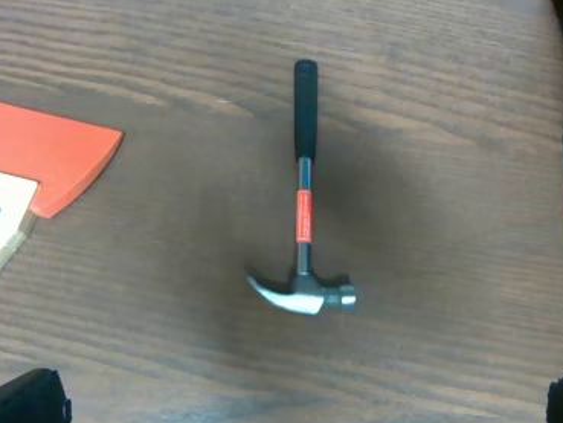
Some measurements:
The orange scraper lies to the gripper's left.
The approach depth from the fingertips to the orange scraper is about 23 centimetres.
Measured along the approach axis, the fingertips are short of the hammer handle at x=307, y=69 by 30 centimetres.
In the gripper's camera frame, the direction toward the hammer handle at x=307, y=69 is up.
